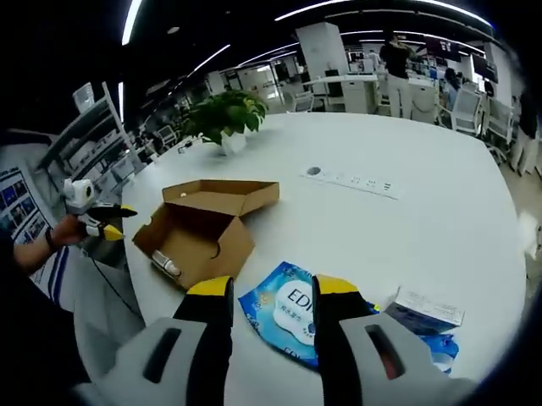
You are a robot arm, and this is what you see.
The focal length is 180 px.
Estimate the camera's range to pixel (244, 64). [m] Just the number. 4.669
Estimate the camera's range to pixel (187, 155). [m] Just the number. 1.088
Estimate the camera's range to pixel (332, 140). [m] Just the number. 0.612
Estimate the camera's range to pixel (367, 255). [m] Just the number. 0.264
Estimate the camera's range to pixel (382, 238). [m] Just the number. 0.276
